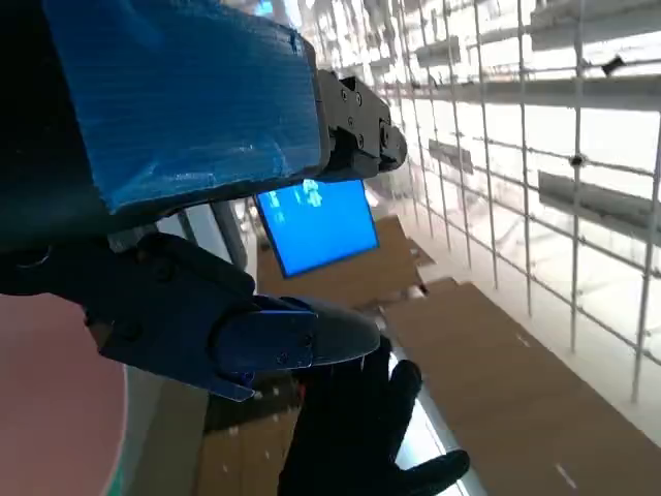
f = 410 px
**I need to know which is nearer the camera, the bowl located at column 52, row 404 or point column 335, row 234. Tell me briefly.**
the bowl located at column 52, row 404

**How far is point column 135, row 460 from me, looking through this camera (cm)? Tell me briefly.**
177 cm, roughly.

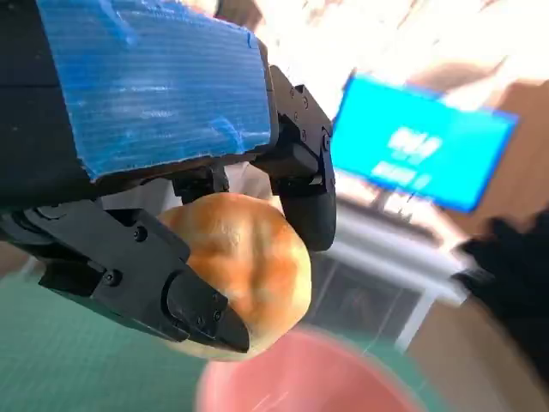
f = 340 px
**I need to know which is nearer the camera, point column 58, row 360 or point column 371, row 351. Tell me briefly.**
point column 58, row 360

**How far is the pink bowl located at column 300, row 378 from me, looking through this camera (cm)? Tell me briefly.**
33 cm, roughly.

